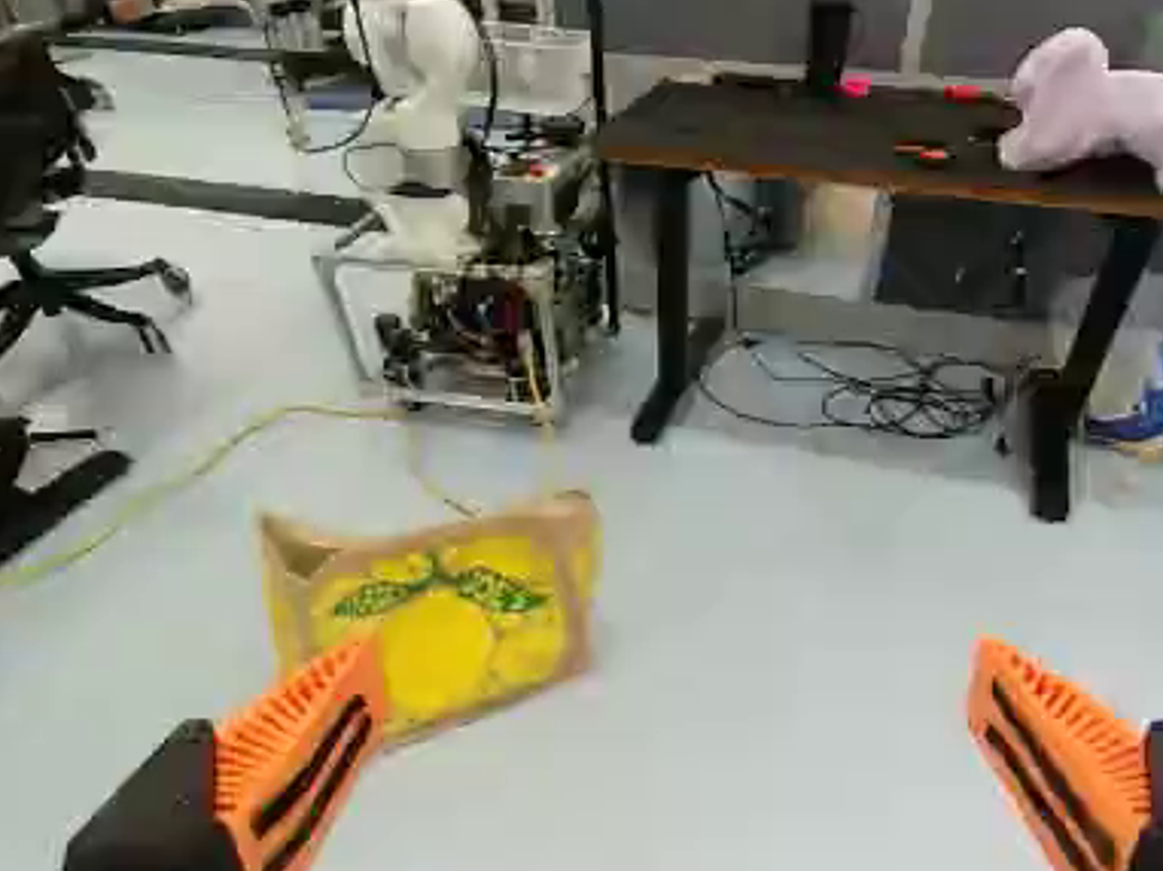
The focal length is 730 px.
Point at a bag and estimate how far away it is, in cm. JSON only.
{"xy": [455, 616], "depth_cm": 106.3}
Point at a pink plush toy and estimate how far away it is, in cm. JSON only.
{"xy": [1103, 105], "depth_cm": 106.8}
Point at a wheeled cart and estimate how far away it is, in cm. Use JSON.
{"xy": [479, 324], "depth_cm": 159.7}
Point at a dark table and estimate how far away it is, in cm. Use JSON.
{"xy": [777, 123], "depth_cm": 134.1}
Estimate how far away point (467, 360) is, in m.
1.688
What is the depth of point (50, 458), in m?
1.594
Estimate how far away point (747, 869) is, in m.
0.962
